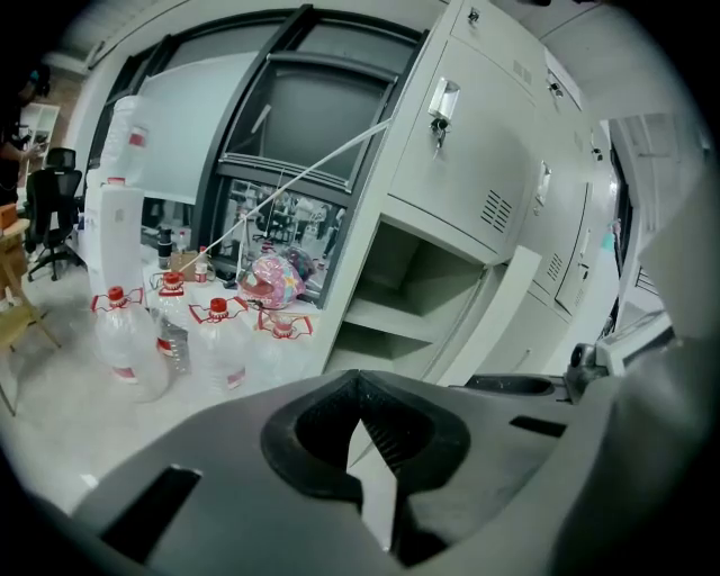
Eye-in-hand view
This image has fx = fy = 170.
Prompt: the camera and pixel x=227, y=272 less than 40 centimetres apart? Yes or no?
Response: No.

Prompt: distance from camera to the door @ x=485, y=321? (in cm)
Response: 27.8 centimetres.

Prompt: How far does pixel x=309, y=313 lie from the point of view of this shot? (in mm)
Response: 949 millimetres.

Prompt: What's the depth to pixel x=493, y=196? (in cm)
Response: 24.6 centimetres.

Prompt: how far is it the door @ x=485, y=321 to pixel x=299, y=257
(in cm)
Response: 123.5 centimetres.

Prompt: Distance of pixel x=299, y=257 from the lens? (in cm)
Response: 124.6 centimetres.

